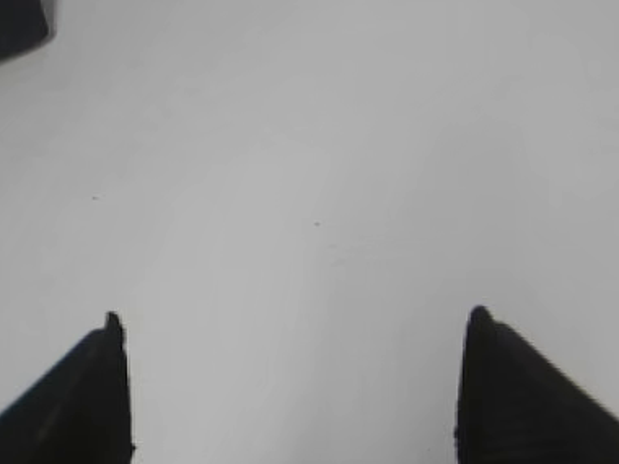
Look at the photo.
The additional distance from the camera to pixel <194, 323>, beyond pixel <531, 401>, is 283 millimetres.
Pixel <93, 114> has a depth from the camera of 447 millimetres.
The depth of pixel <561, 181> is 430 millimetres.
The range from the camera to pixel <12, 54> is 454 millimetres.
Pixel <610, 8> lies at a distance from pixel <531, 401> of about 475 millimetres.
The distance between the camera and pixel <308, 173> comes out to 429 millimetres.
